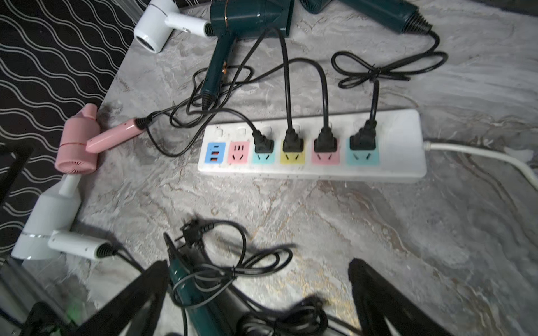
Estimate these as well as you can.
Seen from the gripper's frame, the fingertips reach the black plug at column 326, row 141 by moving 2.9 in to the right, 0.3 in up and 6.1 in forward.
For alignment with the white power strip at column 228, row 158, the direction of travel is left.
In the gripper's forward direction, the gap from the tips to the white power strip measures 8.0 in.
